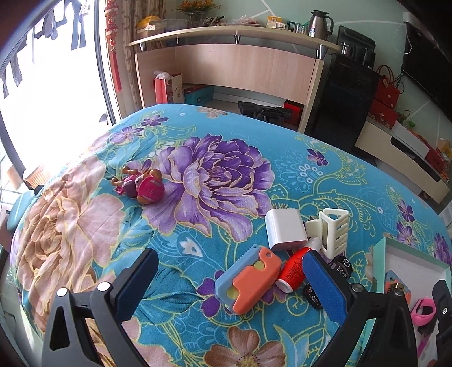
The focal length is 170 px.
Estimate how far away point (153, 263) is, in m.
0.098
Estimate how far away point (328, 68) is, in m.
0.870
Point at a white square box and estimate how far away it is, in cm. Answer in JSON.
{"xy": [285, 232], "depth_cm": 17.6}
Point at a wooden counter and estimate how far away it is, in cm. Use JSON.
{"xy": [226, 65], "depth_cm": 110.1}
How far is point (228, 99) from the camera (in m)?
1.496
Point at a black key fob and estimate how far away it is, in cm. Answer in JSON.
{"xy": [340, 267], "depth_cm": 15.0}
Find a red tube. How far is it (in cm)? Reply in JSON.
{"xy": [293, 269], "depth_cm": 15.5}
